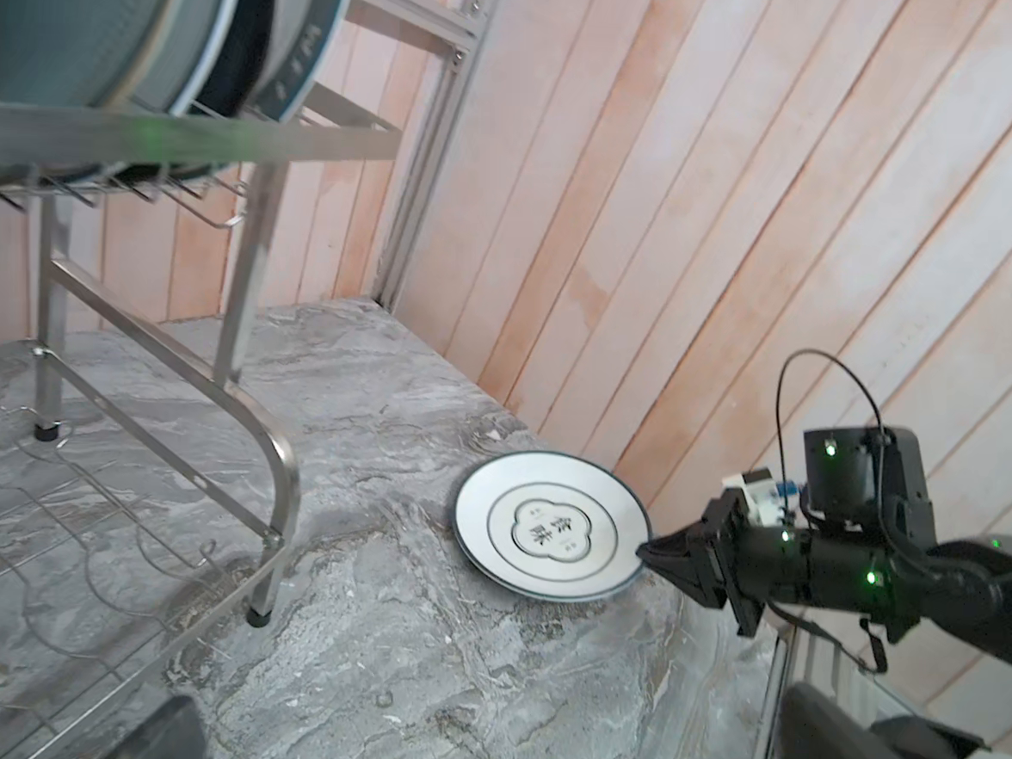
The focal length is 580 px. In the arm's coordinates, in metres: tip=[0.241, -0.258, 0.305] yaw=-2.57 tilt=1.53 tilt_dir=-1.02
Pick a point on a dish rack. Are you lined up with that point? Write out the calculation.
Dish rack: at (293, 484)
Going straight down, the gripper lands: below the image
Error right in the image ≈ -0.061 m
Error up in the image ≈ 0.232 m
Image right, in the arm's axes = (cos(yaw), sin(yaw)) = (cos(-2.57), sin(-2.57)) = (-0.841, -0.541)
Image up, in the arm's axes = (-sin(yaw), cos(yaw)) = (0.541, -0.841)
Move = error right · image right + error up · image up = -0.061 · (-0.841, -0.541) + 0.232 · (0.541, -0.841) = (0.177, -0.162) m
Goal = tip + move = (0.241, -0.258) + (0.177, -0.162) = (0.418, -0.420) m
Distance to move = √(0.177² + (-0.162)²) = 0.240 m
Lined up (within 0.02 m)? 0.240 ≥ 0.02, so no
